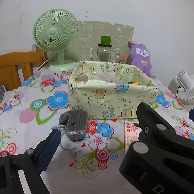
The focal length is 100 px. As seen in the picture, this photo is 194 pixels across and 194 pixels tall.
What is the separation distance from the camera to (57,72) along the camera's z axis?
0.477 metres

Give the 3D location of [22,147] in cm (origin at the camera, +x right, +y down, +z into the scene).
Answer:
(-15.8, 10.3, 15.2)

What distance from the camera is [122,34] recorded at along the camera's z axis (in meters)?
0.549

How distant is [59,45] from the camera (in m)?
0.396

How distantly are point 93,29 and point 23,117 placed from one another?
23.36 inches

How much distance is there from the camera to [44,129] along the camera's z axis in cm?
20.1

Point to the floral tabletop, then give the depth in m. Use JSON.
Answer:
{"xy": [64, 168], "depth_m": 0.138}

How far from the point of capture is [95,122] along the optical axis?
0.233 m

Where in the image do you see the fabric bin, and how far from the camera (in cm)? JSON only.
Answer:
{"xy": [107, 98], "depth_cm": 20.3}

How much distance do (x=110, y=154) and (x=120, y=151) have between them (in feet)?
0.071

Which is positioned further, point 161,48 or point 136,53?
point 161,48

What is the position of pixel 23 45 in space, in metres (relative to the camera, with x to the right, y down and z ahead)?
(-0.538, -0.380, 0.532)

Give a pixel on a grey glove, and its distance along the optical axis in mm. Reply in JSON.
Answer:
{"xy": [75, 122], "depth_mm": 177}

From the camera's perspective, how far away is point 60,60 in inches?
20.39

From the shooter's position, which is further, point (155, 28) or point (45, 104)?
point (155, 28)

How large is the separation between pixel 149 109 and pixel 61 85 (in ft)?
1.120

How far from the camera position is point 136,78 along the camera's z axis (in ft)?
0.981

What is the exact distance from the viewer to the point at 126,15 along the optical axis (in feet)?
1.546

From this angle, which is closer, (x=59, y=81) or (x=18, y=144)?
(x=18, y=144)

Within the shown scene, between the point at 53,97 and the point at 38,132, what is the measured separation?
0.136m
